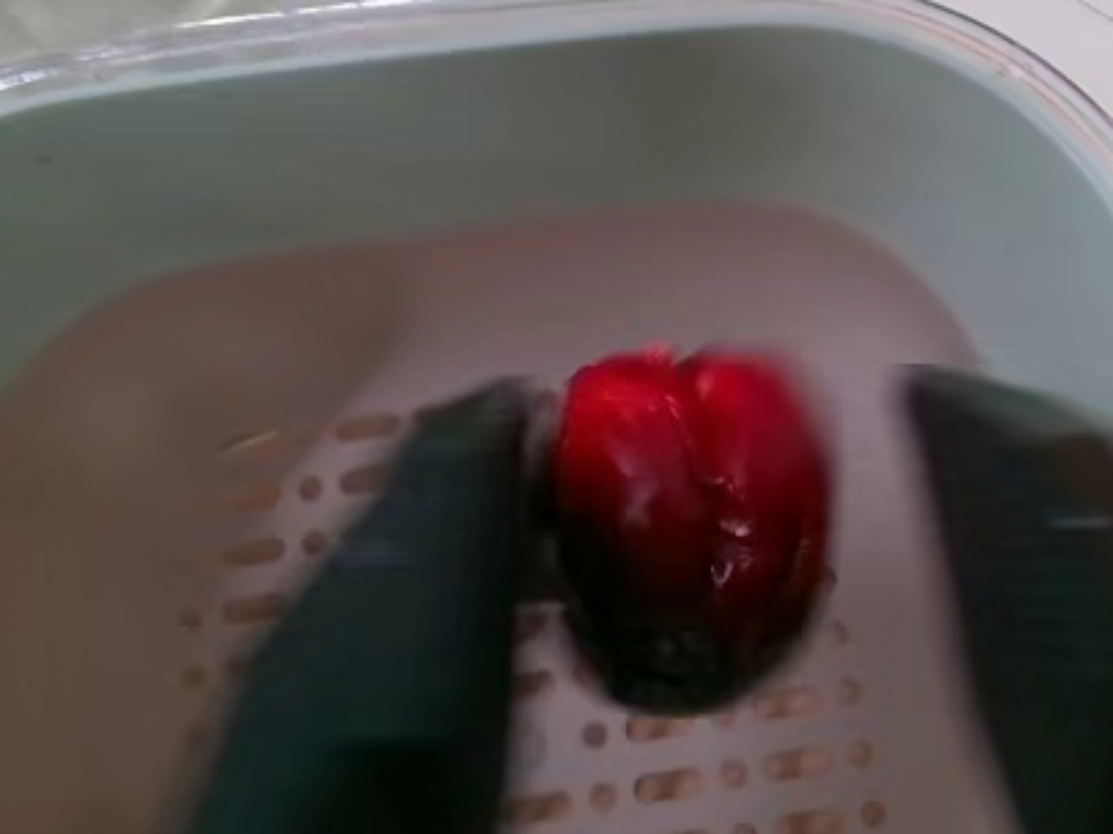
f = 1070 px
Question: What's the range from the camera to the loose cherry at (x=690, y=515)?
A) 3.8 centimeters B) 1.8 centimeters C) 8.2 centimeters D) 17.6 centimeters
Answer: C) 8.2 centimeters

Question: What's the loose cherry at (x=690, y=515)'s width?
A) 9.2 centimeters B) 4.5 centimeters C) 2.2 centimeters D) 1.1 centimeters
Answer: C) 2.2 centimeters

